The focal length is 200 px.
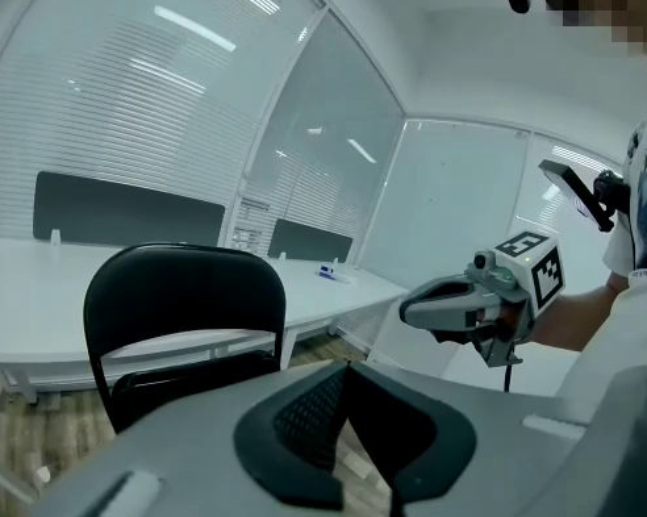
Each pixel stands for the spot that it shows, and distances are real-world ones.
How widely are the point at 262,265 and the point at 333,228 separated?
1091 mm

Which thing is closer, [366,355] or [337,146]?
[337,146]

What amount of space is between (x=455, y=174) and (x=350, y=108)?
3.187 feet

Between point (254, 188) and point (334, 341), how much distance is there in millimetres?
1518

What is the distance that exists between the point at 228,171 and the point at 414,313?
96.7 cm

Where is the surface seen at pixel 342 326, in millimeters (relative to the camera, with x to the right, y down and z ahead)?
(186, 693, 1926)

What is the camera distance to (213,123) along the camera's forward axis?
0.71 meters

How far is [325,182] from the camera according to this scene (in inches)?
51.09

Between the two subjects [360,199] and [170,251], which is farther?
[360,199]

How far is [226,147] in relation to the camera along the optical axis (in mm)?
802

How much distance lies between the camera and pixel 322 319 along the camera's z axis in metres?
0.74

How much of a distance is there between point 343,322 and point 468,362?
1179 millimetres

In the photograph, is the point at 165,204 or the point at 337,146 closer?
the point at 165,204

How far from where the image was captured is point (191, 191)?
2.491ft

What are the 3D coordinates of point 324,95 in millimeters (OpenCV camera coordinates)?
(-16, -1008, 1034)

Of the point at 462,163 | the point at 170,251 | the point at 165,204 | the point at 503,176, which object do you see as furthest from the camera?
the point at 462,163

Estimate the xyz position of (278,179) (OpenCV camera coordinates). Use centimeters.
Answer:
(-25.4, -43.5, 105.3)

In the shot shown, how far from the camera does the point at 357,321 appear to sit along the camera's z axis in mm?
1818

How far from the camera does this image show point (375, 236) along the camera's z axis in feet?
5.88

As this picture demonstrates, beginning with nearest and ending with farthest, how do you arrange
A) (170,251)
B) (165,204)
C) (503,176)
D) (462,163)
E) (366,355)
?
(170,251) < (165,204) < (503,176) < (462,163) < (366,355)

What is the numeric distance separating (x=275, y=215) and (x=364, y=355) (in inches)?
57.73

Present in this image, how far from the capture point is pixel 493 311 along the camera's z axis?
0.521ft

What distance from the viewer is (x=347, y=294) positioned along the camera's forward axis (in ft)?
3.34
